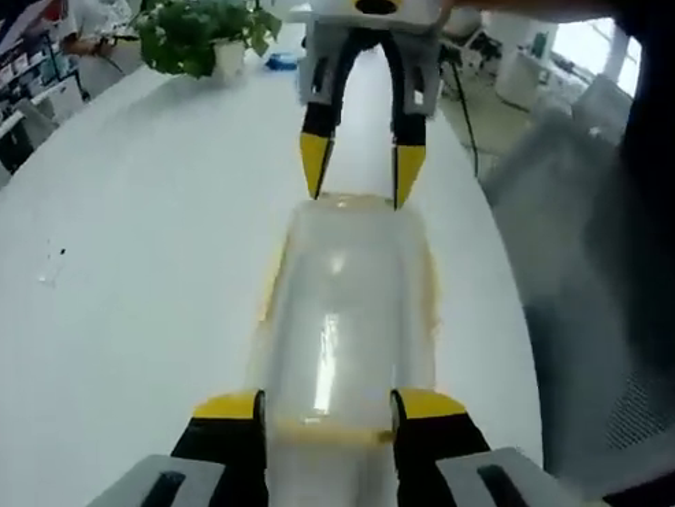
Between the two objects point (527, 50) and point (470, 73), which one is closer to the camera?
point (527, 50)

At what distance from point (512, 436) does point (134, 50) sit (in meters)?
1.650

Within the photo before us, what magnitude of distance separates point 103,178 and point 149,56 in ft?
1.145

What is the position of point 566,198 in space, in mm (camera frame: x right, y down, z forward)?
(285, -69, 273)

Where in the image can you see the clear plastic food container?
[349, 310]

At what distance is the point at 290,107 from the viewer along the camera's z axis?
510 millimetres

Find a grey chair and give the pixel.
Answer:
(579,282)

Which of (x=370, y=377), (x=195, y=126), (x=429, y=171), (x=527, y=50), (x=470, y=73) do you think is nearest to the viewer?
(x=370, y=377)

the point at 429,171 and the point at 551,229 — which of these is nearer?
the point at 551,229

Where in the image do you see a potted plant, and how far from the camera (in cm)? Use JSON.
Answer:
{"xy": [207, 29], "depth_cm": 44.8}

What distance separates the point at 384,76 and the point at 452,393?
2.525 ft

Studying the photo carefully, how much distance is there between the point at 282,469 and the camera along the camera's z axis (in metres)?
0.169

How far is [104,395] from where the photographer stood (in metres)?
0.178

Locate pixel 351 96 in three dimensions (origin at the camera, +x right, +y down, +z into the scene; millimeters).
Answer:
(32, -337, 562)

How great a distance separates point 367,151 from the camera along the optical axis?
1.383 feet

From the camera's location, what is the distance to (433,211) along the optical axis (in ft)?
1.143

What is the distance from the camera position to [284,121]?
471 millimetres

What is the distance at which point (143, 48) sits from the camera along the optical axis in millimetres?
426

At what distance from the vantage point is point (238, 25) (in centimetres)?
50.7

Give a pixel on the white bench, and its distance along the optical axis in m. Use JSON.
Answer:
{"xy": [114, 324], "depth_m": 0.223}

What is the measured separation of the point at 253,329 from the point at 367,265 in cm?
12.6
